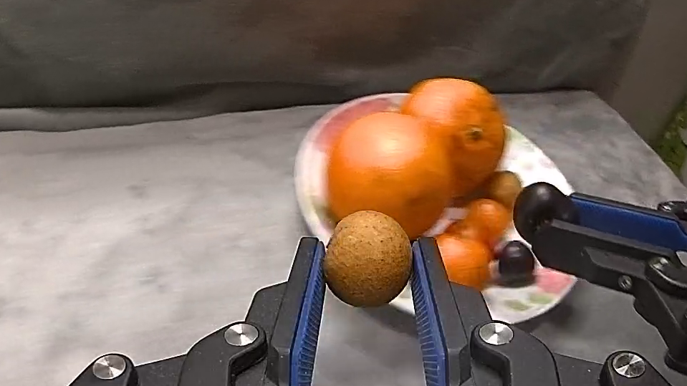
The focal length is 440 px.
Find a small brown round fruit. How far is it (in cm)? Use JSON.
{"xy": [367, 258], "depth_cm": 10.8}
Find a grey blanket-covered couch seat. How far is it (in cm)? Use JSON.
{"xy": [41, 235], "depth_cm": 18.6}
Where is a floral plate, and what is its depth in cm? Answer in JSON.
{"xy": [549, 292], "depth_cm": 20.9}
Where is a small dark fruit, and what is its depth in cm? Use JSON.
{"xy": [515, 260], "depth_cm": 21.8}
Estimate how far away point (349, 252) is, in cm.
10.9
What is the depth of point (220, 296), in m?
0.20
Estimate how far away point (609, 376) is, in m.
0.06
